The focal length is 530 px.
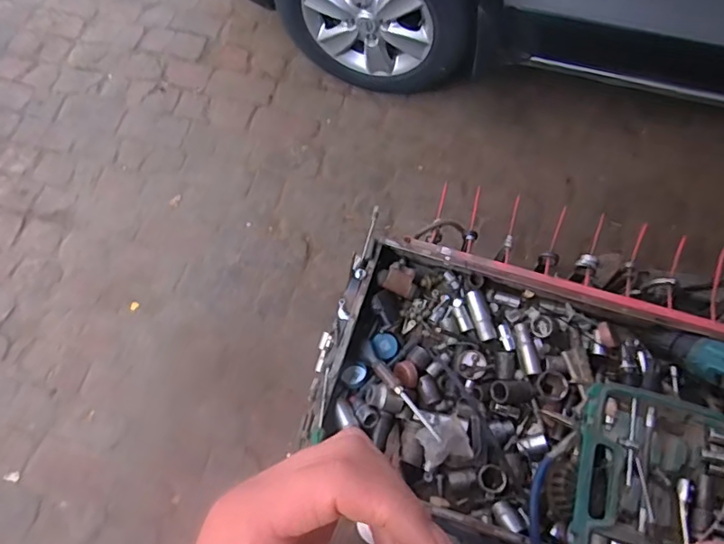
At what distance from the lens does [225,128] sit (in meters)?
1.756

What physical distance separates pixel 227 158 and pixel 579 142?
43.23 inches

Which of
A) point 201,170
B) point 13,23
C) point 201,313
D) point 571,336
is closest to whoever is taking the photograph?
point 571,336

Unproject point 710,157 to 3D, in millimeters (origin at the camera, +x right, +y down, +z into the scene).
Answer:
(943, -310, 1448)

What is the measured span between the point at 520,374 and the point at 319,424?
0.289 m

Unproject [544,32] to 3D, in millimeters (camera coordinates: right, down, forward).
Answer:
(470, -616, 1373)

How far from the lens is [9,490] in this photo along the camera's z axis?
1.361m

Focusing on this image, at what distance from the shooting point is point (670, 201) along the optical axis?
1.518 m

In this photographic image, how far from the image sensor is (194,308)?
1525mm

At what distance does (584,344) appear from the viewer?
2.503ft

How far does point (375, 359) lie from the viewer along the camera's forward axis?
0.751 meters

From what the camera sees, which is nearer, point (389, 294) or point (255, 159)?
point (389, 294)

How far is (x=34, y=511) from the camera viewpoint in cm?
134.8

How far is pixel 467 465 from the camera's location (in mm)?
704

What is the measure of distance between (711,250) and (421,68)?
97.3 centimetres

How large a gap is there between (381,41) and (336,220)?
53.7 cm

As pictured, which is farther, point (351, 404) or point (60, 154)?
point (60, 154)

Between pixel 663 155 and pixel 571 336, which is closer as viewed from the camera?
pixel 571 336

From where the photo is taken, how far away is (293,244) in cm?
159.4

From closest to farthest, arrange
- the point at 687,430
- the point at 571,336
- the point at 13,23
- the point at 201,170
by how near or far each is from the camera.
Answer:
1. the point at 687,430
2. the point at 571,336
3. the point at 201,170
4. the point at 13,23

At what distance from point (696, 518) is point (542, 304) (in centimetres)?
31.4

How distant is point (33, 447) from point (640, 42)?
188.5 centimetres

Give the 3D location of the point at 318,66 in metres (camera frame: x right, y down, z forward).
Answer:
(-0.149, -0.699, 1.818)
